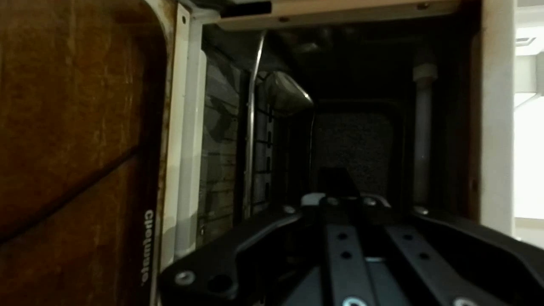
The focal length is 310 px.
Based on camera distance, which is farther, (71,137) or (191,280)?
(71,137)

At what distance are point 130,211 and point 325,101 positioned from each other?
0.251 meters

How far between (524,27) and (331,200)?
209.4 cm

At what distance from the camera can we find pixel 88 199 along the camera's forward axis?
155 mm

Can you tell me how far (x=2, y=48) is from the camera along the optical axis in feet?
0.385

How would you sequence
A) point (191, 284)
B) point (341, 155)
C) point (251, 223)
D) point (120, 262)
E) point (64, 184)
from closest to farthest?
point (191, 284)
point (251, 223)
point (64, 184)
point (120, 262)
point (341, 155)

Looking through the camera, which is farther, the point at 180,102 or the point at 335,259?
the point at 180,102

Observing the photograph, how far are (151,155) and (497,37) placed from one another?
19.5 cm

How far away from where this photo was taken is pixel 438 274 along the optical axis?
7.9 centimetres

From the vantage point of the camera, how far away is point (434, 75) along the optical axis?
236mm

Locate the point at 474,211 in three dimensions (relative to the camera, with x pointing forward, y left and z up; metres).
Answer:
(0.148, -0.095, -0.027)

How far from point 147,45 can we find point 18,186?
0.342 ft

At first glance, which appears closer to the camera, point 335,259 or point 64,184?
point 335,259

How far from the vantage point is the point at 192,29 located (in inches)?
7.21

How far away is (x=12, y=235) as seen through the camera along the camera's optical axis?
123 mm

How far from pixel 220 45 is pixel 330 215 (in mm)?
145

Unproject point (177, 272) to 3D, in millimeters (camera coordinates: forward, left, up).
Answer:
(87, 27, -33)

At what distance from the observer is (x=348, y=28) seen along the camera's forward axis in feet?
0.619

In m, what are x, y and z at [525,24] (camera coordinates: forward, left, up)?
(1.608, -1.291, 0.667)

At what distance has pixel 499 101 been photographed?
144 millimetres

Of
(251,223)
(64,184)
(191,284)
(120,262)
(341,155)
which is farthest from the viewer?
(341,155)

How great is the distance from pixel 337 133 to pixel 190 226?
22.9 cm

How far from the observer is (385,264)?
0.309 ft
